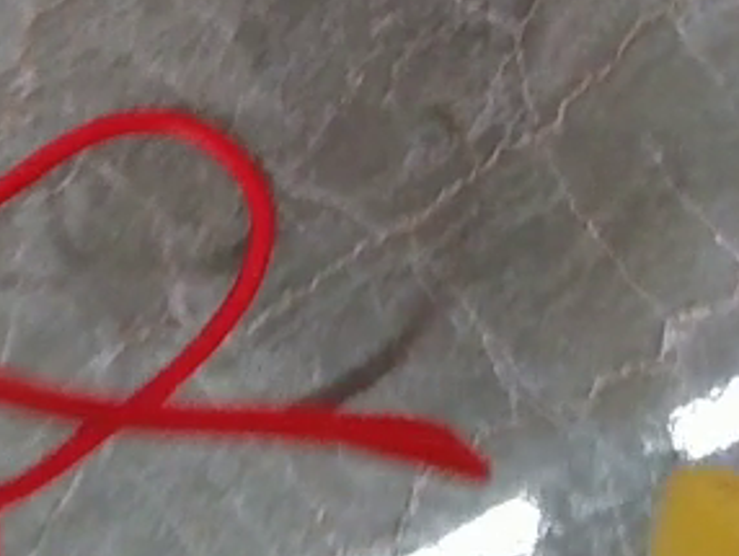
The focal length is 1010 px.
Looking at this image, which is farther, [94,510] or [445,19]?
[94,510]

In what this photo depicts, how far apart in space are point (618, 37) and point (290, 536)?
7.8 cm

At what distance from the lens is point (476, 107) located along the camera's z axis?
4.86 inches

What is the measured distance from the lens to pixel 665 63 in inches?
4.77

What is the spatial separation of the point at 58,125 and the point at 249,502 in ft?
0.186

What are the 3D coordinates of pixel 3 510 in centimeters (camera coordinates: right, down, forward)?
(-5.1, 3.2, 14.3)

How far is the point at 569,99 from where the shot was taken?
0.123m

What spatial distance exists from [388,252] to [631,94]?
1.39 inches

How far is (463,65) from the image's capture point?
0.400 ft

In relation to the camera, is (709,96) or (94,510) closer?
(709,96)

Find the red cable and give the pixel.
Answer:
[130,125]

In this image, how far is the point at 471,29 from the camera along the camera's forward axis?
12.1 cm

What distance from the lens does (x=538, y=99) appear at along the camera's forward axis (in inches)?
4.84

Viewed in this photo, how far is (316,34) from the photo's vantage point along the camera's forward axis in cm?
12.2

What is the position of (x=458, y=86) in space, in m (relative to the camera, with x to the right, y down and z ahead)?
(0.011, -0.023, 0.123)

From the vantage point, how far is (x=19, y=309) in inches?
5.28

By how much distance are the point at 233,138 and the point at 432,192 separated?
2.6 cm
